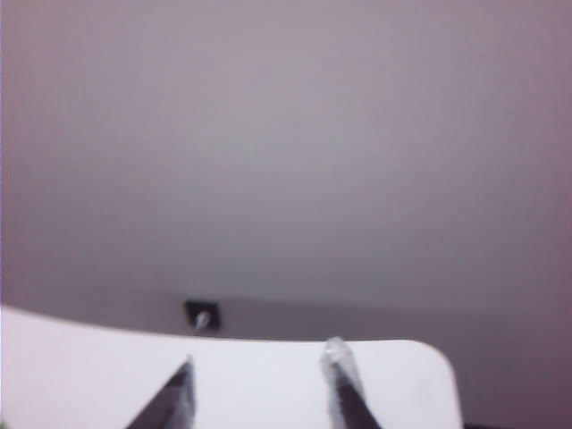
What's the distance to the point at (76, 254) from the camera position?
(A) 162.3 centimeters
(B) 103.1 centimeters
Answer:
B
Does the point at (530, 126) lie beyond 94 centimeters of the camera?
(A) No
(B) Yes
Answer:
A
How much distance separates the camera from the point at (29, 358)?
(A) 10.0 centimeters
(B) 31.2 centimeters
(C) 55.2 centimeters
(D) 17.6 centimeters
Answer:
C
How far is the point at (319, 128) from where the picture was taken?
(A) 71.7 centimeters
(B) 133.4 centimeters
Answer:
A
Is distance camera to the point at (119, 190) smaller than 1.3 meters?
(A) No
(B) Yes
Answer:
B
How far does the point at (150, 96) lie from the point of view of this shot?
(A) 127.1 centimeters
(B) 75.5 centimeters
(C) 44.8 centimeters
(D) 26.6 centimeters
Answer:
B
